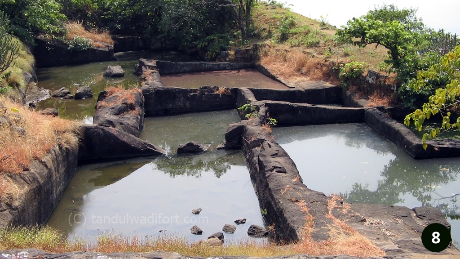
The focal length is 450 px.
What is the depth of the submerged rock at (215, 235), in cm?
726.2
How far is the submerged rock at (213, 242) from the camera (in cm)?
687.1
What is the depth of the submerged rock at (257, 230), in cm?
760.5
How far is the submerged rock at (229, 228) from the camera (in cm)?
771.9
